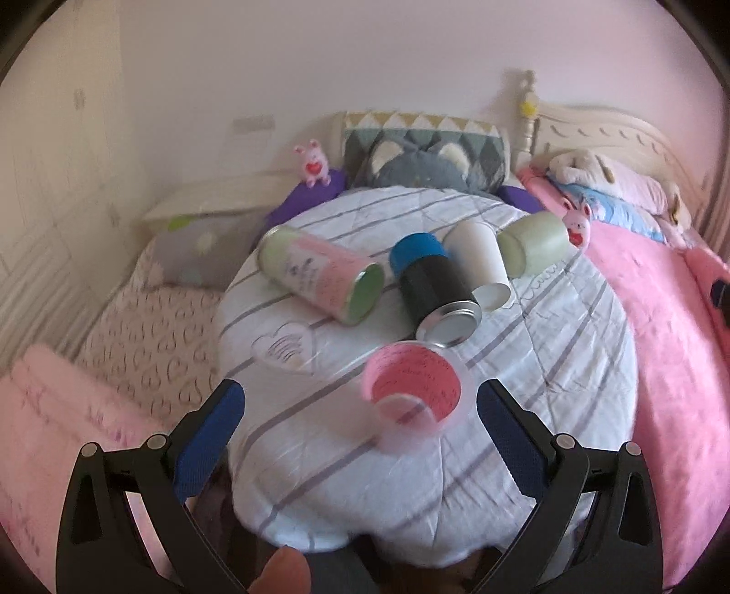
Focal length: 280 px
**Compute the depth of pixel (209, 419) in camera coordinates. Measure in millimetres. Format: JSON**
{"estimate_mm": 79}

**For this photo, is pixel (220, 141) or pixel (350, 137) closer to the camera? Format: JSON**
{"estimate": "pixel (350, 137)"}

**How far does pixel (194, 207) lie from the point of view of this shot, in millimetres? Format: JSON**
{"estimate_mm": 1177}

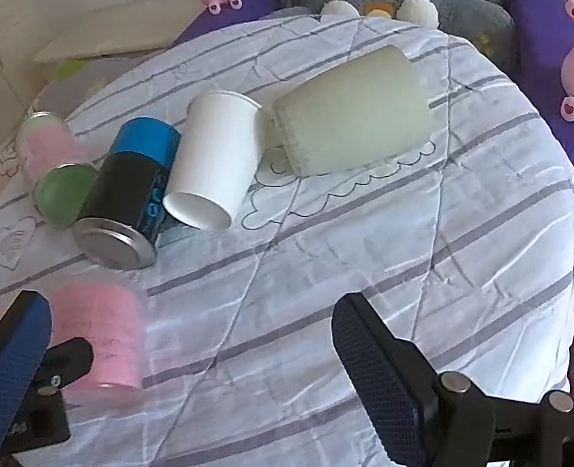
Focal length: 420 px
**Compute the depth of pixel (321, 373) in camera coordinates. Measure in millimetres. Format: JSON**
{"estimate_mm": 226}

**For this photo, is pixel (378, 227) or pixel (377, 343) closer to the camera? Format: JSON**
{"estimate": "pixel (377, 343)"}

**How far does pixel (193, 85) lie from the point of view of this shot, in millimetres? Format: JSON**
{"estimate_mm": 452}

